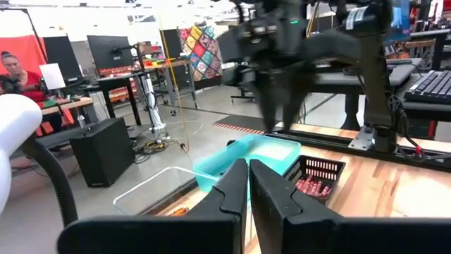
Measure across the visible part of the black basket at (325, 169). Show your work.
True size ≈ 10.6 cm
Edge pixels: (297, 159), (335, 185)
Size in pixels = sqrt((335 - 297)^2 + (185 - 159)^2) = 46 px
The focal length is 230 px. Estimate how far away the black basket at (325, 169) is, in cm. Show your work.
Distance = focal length * true size / size in pixels = 230 * 10.6 / 46 = 53.0 cm
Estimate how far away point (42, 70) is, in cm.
223.7
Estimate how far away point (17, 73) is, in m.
2.679
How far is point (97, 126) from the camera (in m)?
2.387
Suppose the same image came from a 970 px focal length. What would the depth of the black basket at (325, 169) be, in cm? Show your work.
Distance = focal length * true size / size in pixels = 970 * 10.6 / 46 = 223.5 cm
